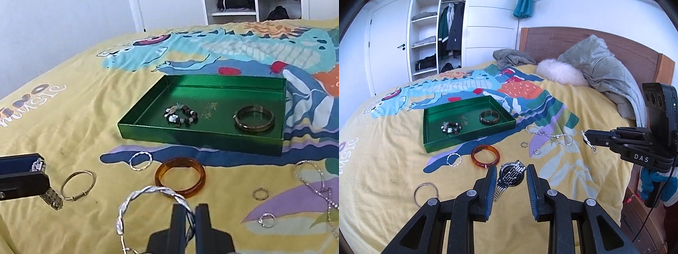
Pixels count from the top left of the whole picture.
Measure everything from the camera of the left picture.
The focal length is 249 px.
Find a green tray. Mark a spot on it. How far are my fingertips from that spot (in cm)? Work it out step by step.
Where the fingertips would meet: pixel (192, 213), depth ≈ 12.9 cm
Green tray: pixel (200, 140), depth ≈ 41.0 cm
Ahead = object depth − fingertip depth = 41.0 − 12.9 = 28.1 cm
Right of the fingertips ≈ 1.5 cm
Down from the fingertips ≈ -4.4 cm
Straight-line distance = √(ahead² + right² + down²) = √(28.1² + 1.5² + (-4.4)²) = 28.5 cm
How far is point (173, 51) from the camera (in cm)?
89.2
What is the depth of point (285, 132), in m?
0.416
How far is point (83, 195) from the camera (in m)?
0.377
